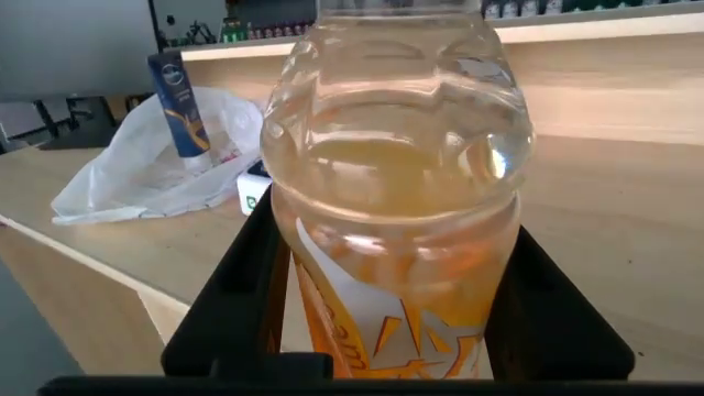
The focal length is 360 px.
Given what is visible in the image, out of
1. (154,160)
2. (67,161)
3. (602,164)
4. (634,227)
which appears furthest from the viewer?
(67,161)

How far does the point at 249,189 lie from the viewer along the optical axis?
436 millimetres

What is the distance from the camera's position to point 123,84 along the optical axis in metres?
0.891

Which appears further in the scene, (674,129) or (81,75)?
(81,75)

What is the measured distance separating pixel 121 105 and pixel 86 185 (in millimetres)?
516

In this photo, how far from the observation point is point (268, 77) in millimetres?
800

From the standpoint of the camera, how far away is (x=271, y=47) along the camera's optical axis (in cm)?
64.4

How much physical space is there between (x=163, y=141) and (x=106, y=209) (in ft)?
0.694

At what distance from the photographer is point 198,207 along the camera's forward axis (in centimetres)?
49.5

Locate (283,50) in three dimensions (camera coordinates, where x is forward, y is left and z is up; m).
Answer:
(0.635, 0.117, 0.262)

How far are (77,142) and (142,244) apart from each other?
29.31 inches

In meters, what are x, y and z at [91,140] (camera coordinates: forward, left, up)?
(0.963, 0.695, 0.155)

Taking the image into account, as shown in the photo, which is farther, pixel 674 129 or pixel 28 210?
pixel 28 210

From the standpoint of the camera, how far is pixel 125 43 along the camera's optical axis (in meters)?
0.851

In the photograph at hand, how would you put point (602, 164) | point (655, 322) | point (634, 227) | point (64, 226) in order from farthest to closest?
point (64, 226)
point (602, 164)
point (634, 227)
point (655, 322)

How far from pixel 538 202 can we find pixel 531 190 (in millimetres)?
28

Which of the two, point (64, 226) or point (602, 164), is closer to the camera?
point (602, 164)

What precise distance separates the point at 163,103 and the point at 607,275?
62.7 cm

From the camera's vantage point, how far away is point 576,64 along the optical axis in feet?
1.599

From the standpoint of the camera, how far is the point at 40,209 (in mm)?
602

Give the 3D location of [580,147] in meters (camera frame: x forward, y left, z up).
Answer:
(0.498, -0.324, 0.070)

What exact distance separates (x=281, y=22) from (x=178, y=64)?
1.773 m

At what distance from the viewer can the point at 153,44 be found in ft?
2.707
